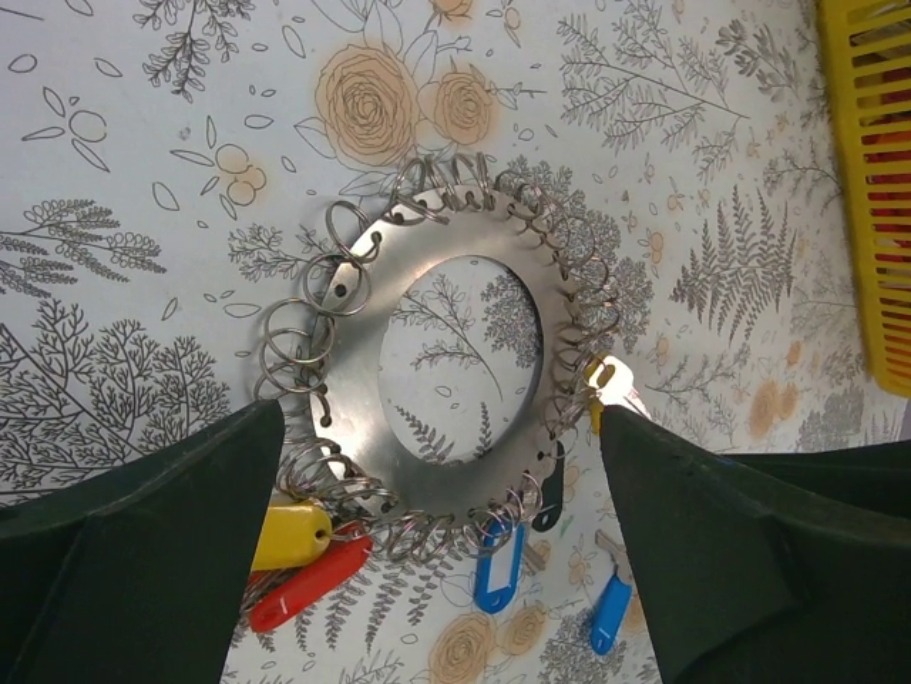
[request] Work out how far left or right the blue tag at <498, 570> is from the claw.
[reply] 27 millimeters right
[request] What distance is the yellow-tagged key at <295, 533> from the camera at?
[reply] 188 millimeters
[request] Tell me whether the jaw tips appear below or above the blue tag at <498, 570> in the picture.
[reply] above
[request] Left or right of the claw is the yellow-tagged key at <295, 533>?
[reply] left
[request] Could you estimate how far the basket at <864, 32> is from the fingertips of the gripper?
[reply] 395 millimeters
